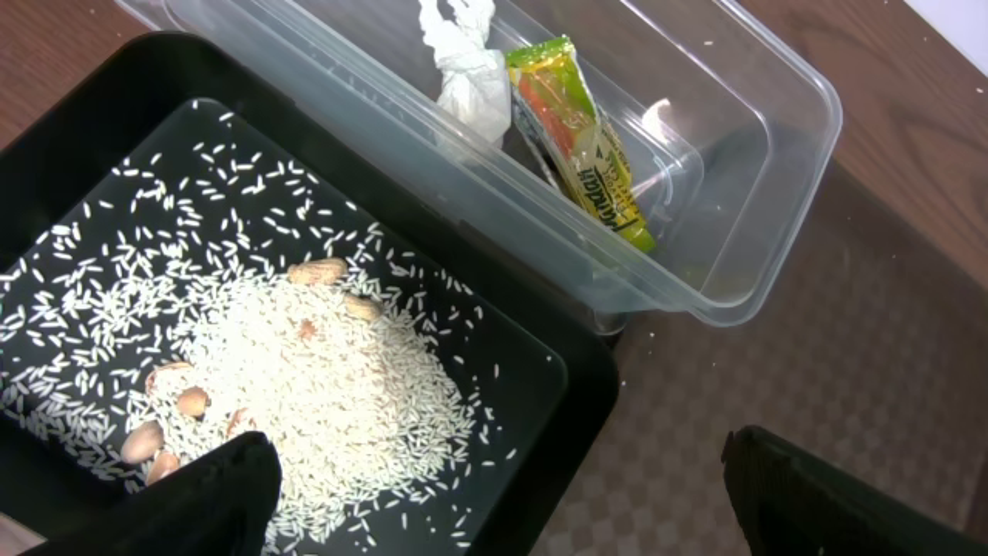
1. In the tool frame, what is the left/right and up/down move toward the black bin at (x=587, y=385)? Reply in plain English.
Move 4.9 cm right and 9.7 cm down.
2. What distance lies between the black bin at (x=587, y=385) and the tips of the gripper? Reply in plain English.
18.1 cm.
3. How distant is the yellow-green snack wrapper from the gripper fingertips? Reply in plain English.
I'd put it at 21.9 cm.
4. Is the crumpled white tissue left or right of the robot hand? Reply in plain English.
My answer: left.
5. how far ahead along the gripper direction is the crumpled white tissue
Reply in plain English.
20.4 cm or so.
